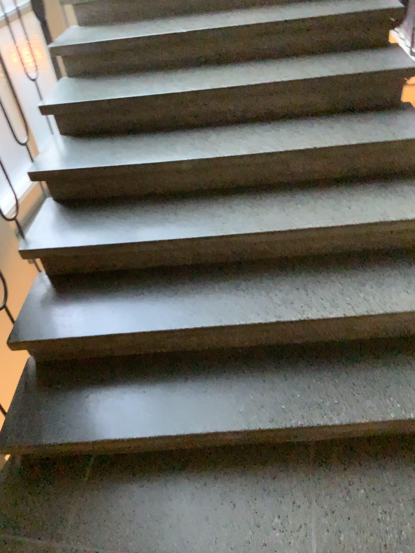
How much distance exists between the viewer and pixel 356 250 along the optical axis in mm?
1759

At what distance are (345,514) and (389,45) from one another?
76.5 inches

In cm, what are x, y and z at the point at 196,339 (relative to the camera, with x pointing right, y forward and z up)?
(-3, 163, -24)

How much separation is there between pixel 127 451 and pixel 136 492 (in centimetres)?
13

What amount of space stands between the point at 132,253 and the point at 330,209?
77 centimetres

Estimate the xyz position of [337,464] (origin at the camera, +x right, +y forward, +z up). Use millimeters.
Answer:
(405, 1436, -601)

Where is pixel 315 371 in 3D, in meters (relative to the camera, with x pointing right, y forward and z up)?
(0.37, 1.55, -0.34)

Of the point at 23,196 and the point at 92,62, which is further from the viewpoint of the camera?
the point at 23,196

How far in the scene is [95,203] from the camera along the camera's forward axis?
1.98 metres

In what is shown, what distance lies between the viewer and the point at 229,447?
1.51 meters

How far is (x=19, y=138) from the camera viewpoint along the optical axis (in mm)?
2494

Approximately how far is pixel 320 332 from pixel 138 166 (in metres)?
0.96

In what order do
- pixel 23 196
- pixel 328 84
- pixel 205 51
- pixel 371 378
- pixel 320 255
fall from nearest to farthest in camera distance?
pixel 371 378
pixel 320 255
pixel 328 84
pixel 205 51
pixel 23 196

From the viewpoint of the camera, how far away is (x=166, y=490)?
4.72 ft

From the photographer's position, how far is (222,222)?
1.73 m

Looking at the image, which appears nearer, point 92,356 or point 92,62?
point 92,356

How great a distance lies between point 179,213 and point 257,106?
0.61m

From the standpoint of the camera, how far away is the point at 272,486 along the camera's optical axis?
141 cm

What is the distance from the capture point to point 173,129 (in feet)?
6.80

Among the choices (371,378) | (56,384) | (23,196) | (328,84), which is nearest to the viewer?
(371,378)

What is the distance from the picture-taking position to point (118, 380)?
162cm

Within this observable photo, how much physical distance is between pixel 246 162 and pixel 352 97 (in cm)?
55

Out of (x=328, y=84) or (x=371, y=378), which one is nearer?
(x=371, y=378)
